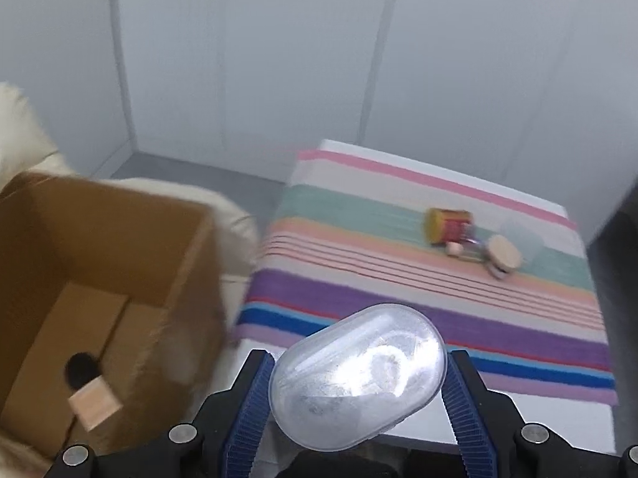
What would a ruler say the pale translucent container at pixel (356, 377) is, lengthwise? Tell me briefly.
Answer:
Somewhere around 6.1 centimetres.
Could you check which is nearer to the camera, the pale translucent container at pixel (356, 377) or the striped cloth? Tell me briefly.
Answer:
Going with the pale translucent container.
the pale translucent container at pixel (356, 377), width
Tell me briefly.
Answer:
Just about 4.0 centimetres.
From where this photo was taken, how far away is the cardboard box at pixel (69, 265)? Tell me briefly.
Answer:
Its depth is about 44.0 centimetres.
